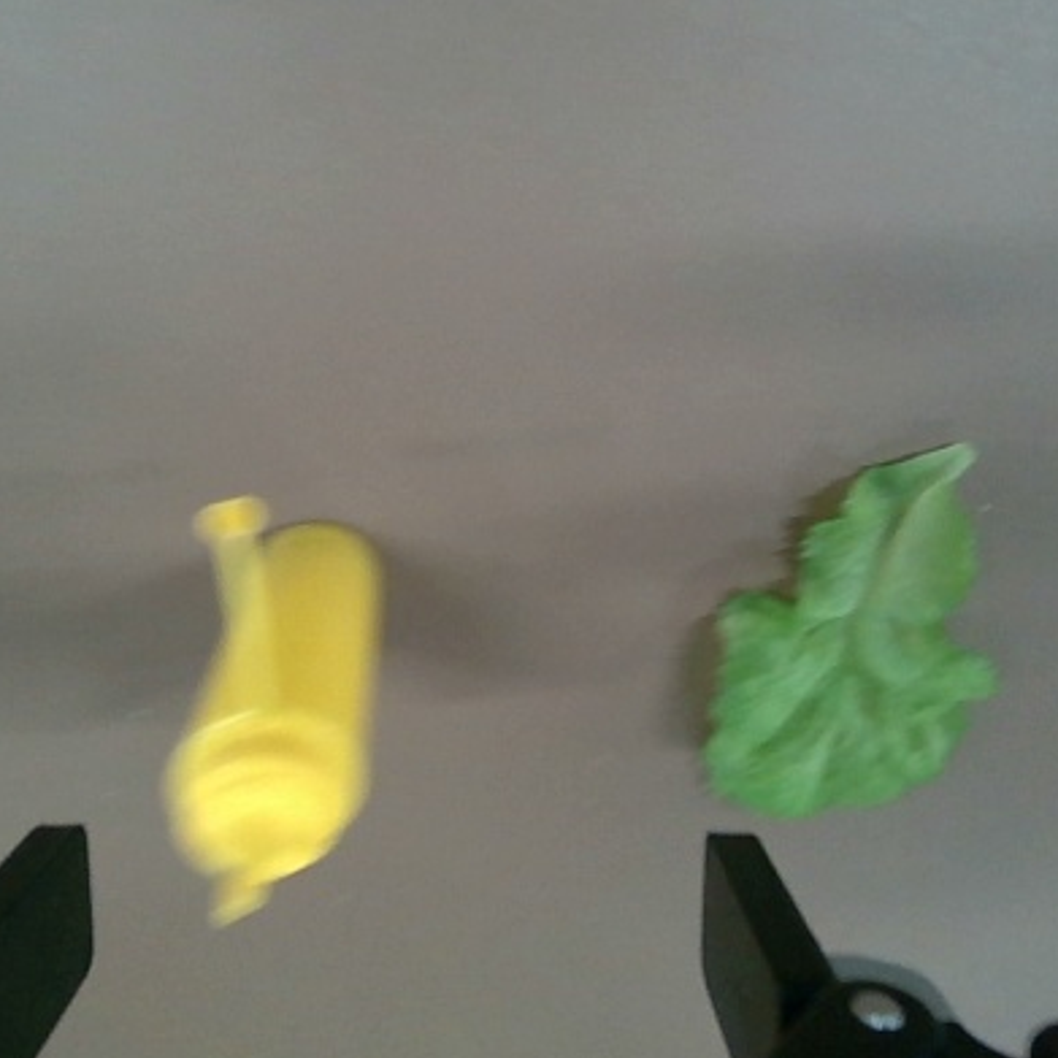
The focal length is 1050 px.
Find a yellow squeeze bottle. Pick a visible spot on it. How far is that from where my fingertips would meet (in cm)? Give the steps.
Where the fingertips would meet: at (406, 856), depth ≈ 16.4 cm
Yellow squeeze bottle: at (266, 775), depth ≈ 26.1 cm
Ahead = object depth − fingertip depth = 26.1 − 16.4 = 9.7 cm
Right of the fingertips ≈ -4.1 cm
Down from the fingertips ≈ 1.5 cm
Total distance = √(ahead² + right² + down²) = √(9.7² + (-4.1)² + 1.5²) = 10.6 cm
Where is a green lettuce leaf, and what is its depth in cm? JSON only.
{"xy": [842, 685], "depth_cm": 42.6}
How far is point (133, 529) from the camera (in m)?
0.396
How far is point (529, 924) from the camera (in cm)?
46.8
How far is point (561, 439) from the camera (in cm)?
39.4
